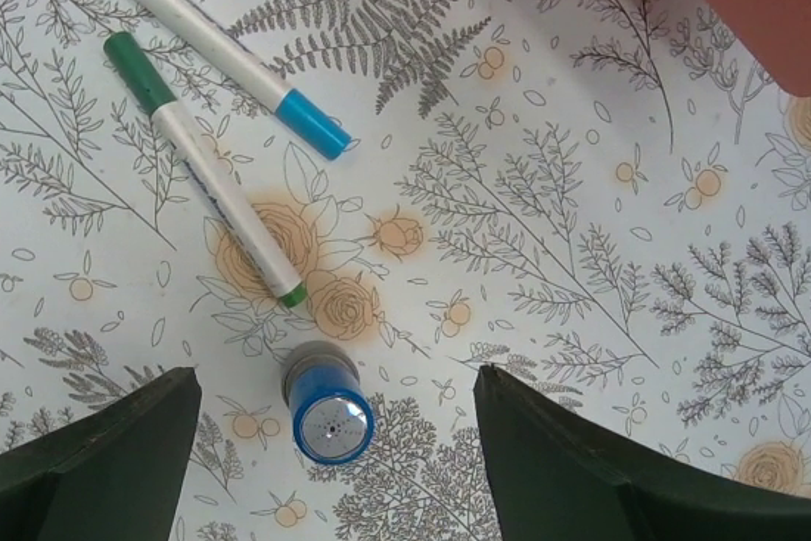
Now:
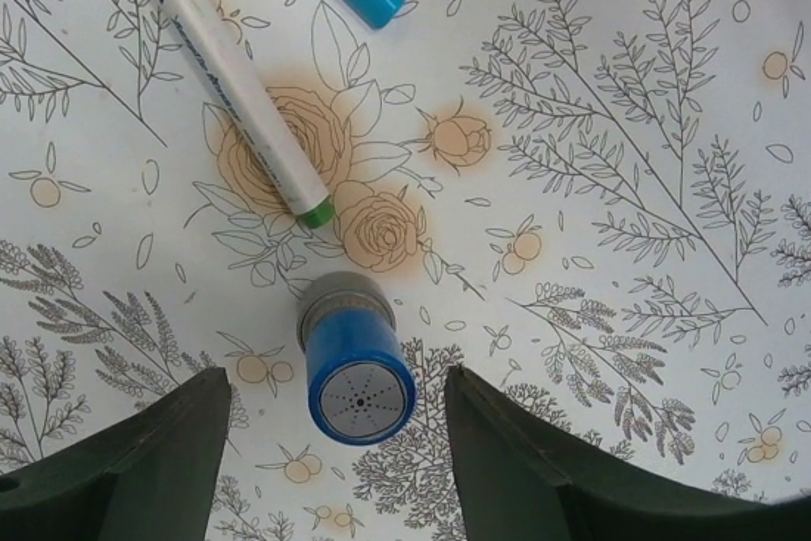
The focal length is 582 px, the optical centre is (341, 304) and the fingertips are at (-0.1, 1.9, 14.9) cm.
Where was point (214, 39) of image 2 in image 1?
[212, 171]
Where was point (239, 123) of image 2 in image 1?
[232, 230]
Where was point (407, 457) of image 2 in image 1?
[379, 498]
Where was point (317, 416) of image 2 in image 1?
[300, 442]
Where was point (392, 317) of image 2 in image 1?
[357, 374]
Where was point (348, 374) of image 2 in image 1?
[322, 407]
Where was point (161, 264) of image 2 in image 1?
[171, 342]
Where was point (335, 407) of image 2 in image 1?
[313, 434]
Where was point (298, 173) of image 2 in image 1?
[277, 265]
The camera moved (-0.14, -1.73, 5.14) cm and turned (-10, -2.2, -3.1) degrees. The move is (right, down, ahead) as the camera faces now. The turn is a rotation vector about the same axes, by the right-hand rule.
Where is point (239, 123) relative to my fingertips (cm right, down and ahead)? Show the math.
In image 1: (232, 230)
Lens distortion: small
Corrected for the turn = (232, 230) rotated by (10, 2.2, 3.1) degrees = (258, 119)
Disparity in x = 258 − 239 = 19 px
Pixels from centre = 258 − 341 = -83 px
Depth = (focal length × move right − pixels from centre × move ahead) ÷ disparity = (582 × (-0.14) − (-83) × 5.14) ÷ 19 = (-81.48 − (-426.62)) ÷ 19 = 345.14 ÷ 19 = 18.2 cm
Right of the camera = (x − centre x) × depth ÷ focal length = (239 − 341) × 18.2 ÷ 582 = -3.2 cm
Down from the camera = (y − centre y) × depth ÷ focal length = (123 − 304) × 18.2 ÷ 582 = -5.7 cm
From the fingertips = (right, down, depth) − fingertips = (-3.2, -5.7, 18.2) − (-0.1, 1.9, 14.9) = (-3.1, -7.6, 3.3) cm
Between the fingers? no
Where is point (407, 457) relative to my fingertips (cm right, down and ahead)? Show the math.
In image 1: (379, 498)
Lens distortion: small
Corrected for the turn = (379, 498) rotated by (10, 2.2, 3.1) degrees = (392, 393)
Disparity in y = 393 − 457 = -64 px
Pixels from centre = 393 − 304 = 89 px
Depth = (focal length × move down − pixels from centre × move ahead) ÷ disparity = (582 × (-1.73) − 89 × 5.14) ÷ (-64) = (-1006.86 − 457.46) ÷ (-64) = -1464.32 ÷ (-64) = 22.9 cm
Right of the camera = (x − centre x) × depth ÷ focal length = (407 − 341) × 22.9 ÷ 582 = 2.6 cm
Down from the camera = (y − centre y) × depth ÷ focal length = (457 − 304) × 22.9 ÷ 582 = 6.0 cm
From the fingertips = (right, down, depth) − fingertips = (2.6, 6.0, 22.9) − (-0.1, 1.9, 14.9) = (2.7, 4.1, 8.0) cm
Between the fingers? no
